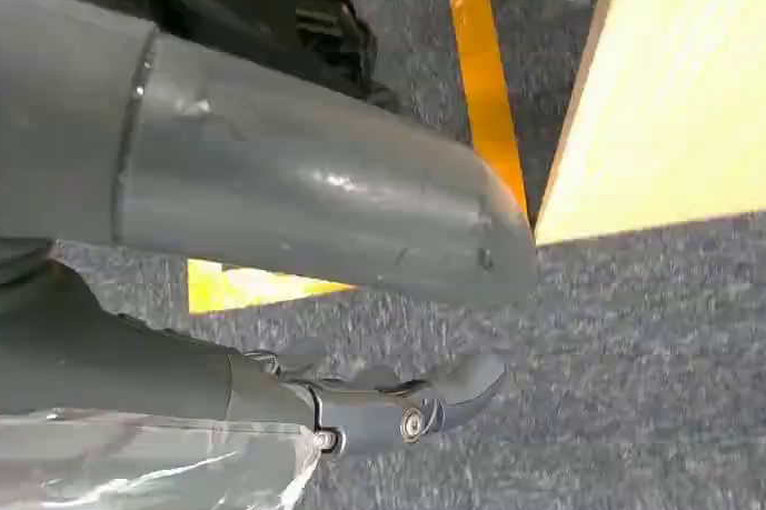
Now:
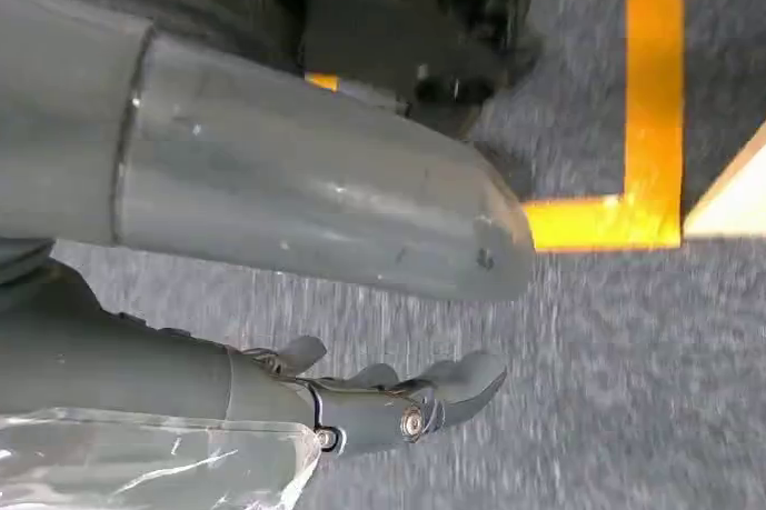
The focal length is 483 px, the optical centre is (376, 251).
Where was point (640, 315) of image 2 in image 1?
[515, 316]
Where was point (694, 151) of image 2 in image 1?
[530, 176]
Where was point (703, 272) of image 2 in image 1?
[556, 273]
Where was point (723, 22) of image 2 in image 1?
[533, 76]
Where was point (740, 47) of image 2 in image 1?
[549, 94]
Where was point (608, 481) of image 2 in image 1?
[514, 474]
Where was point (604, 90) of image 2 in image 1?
[454, 134]
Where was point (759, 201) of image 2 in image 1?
[579, 201]
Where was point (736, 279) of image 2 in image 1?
[581, 275]
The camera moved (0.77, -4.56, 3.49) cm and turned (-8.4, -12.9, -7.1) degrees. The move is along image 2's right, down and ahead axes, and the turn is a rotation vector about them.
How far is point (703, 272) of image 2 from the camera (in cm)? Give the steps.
In image 1: (556, 273)
Lens distortion: small
Without the rotation = (556, 273) rotated by (8.4, 12.9, 7.1) degrees = (694, 232)
Shift in y = 232 - 272 = -40 px
Pixels from centre = 232 - 251 = -19 px
Depth = (focal length · move down - pixels from centre · move ahead) / shift = (483 · (-4.56) - (-19) · 3.49) / (-40) = (-2202.48 - (-66.31)) / (-40) = -2136.17 / (-40) = 53.4 cm
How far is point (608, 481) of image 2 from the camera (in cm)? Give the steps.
In image 1: (514, 474)
Lens distortion: small
Without the rotation = (514, 474) rotated by (8.4, 12.9, 7.1) degrees = (603, 430)
Shift in y = 430 - 481 = -51 px
Pixels from centre = 430 - 251 = 179 px
Depth = (focal length · move down - pixels from centre · move ahead) / shift = (483 · (-4.56) - 179 · 3.49) / (-51) = (-2202.48 - 624.71) / (-51) = -2827.19 / (-51) = 55.4 cm
